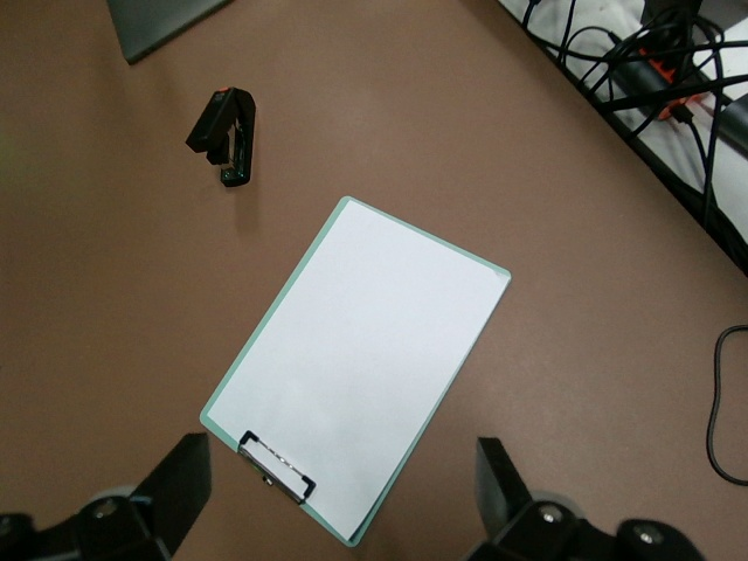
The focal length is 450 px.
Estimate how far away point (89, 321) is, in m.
0.590
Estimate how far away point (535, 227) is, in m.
0.472
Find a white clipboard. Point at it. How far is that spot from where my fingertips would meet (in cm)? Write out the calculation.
Where the fingertips would meet: at (346, 447), depth ≈ 16.4 cm
White clipboard: at (364, 369), depth ≈ 47.0 cm
Ahead = object depth − fingertip depth = 47.0 − 16.4 = 30.6 cm
Right of the fingertips ≈ -0.2 cm
Down from the fingertips ≈ 3.1 cm
Distance = √(ahead² + right² + down²) = √(30.6² + (-0.2)² + 3.1²) = 30.8 cm
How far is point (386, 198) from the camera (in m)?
0.532
